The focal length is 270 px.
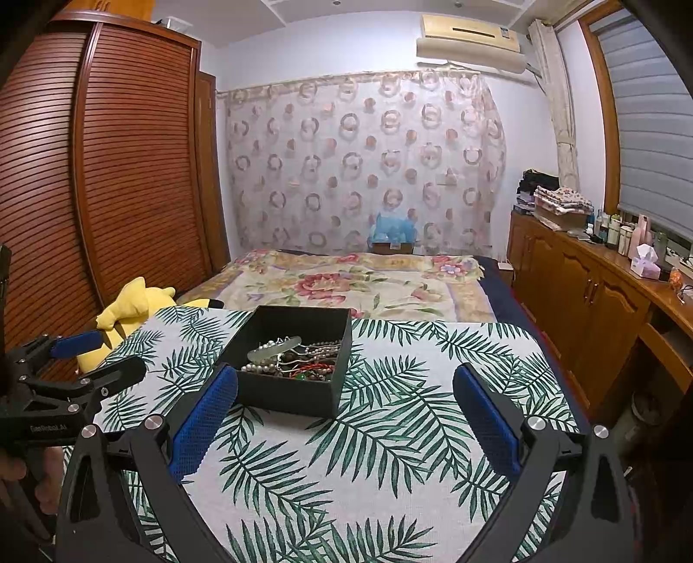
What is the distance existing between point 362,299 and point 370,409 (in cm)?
84.2

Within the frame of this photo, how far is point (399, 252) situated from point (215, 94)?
2.212 m

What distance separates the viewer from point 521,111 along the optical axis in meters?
1.420

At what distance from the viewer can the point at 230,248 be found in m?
2.421

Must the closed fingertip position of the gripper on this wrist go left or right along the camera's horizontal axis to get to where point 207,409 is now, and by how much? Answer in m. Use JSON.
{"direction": "left", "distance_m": 0.050}

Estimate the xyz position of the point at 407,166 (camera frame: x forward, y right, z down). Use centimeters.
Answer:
(187.0, 48.3, -97.5)

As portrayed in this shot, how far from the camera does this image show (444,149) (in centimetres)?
173.2

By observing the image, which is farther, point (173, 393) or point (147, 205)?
point (147, 205)

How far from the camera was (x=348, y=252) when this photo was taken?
223.9 cm

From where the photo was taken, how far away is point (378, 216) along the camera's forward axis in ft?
6.824

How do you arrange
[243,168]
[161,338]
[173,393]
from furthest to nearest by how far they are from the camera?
[243,168] > [161,338] > [173,393]

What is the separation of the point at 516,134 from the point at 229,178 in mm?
2495

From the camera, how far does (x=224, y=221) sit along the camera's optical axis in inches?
89.98

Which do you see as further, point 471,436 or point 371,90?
point 371,90

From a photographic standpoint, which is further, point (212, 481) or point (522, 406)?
point (522, 406)

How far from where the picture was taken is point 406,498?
167 mm

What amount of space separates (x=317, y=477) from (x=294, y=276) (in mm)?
1198

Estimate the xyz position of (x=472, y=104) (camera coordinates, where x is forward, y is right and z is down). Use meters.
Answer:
(1.510, 0.985, -1.457)

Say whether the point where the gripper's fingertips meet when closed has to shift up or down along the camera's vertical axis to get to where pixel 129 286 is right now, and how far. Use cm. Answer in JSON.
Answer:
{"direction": "up", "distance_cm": 5.3}

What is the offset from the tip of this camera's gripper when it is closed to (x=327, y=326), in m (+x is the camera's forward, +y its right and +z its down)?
(0.215, -0.024, 0.008)

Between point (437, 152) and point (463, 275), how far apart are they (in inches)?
43.95

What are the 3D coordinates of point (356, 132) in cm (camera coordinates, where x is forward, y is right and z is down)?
(181.1, 9.0, -124.0)

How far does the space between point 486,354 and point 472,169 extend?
192.5 centimetres

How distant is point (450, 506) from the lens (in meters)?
0.151

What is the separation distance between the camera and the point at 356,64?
1.548m

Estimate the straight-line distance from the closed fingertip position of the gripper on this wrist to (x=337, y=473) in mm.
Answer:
138

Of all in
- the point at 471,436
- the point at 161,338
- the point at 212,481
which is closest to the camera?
the point at 212,481
